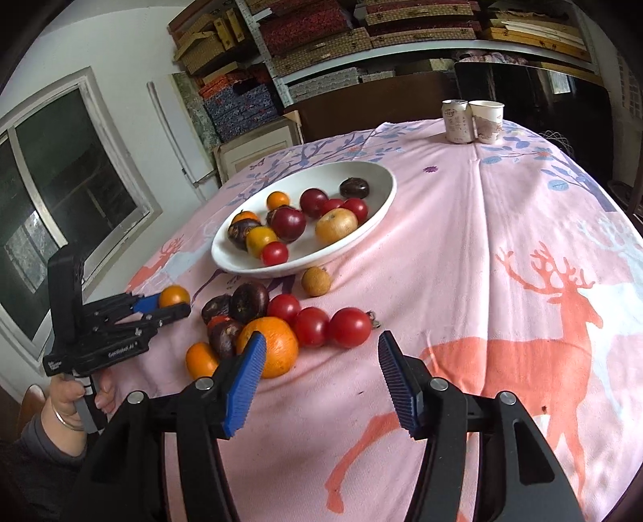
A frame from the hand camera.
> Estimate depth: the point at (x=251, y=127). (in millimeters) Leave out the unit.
1373
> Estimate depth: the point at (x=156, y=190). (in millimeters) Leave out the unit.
1156
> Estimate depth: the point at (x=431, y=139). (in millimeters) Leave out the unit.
445
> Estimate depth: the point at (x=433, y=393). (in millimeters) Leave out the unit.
70
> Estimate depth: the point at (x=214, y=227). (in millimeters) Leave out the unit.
453
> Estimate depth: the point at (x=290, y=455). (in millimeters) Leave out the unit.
125
